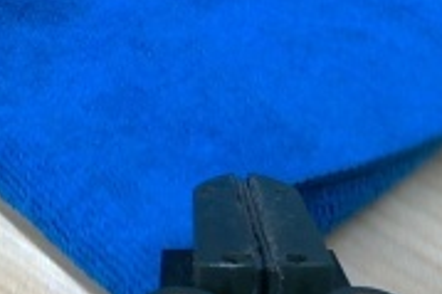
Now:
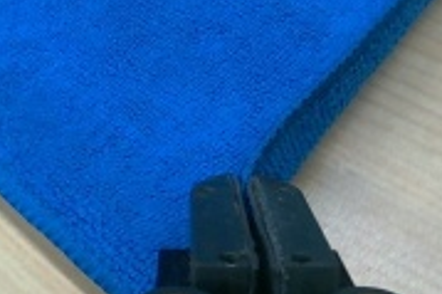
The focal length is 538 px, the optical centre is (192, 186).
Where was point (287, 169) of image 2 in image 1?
out of view
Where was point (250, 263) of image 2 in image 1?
on the gripper
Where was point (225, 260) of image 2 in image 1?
on the gripper
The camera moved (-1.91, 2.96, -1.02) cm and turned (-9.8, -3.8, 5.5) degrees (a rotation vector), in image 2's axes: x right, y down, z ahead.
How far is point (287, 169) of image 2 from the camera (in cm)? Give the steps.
Match in image 1: out of view, so can't triangulate
Depth by eye ≈ 12.4 cm
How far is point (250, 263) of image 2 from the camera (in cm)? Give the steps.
Match in image 1: it moves with the camera, so can't triangulate
Depth by eye ≈ 7.7 cm
